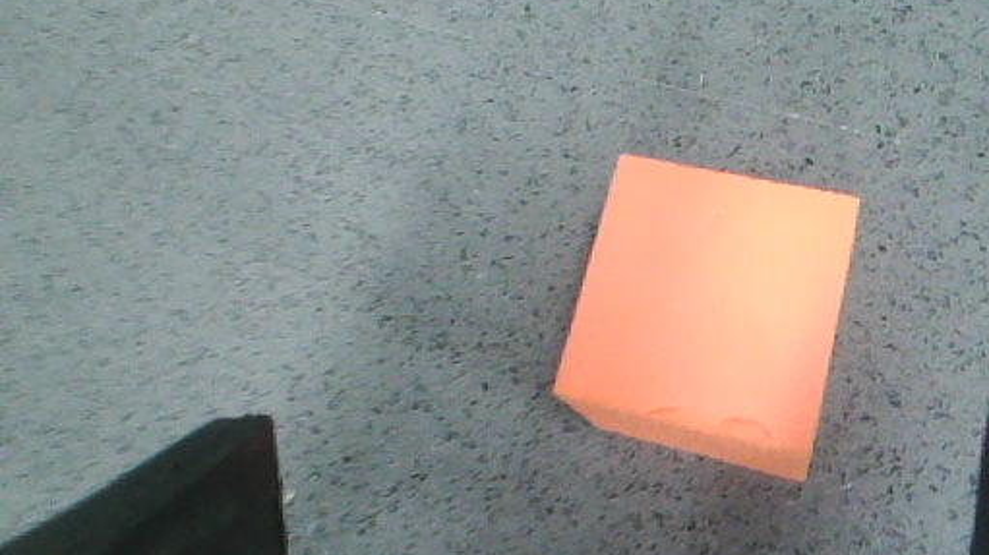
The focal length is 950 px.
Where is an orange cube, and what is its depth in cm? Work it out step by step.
Position in the image: (699, 347)
Opposite edges: (584, 287), (834, 339)
Apparent span = sqrt((834 - 584)**2 + (339 - 287)**2) = 255 px
Actual span ~ 5.9 cm
Distance from the camera = focal length * actual span / apparent span = 950 * 5.9 / 255 = 22.0 cm
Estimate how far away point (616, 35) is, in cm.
31.4
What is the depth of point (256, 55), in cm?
33.6
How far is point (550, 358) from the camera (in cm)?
28.4
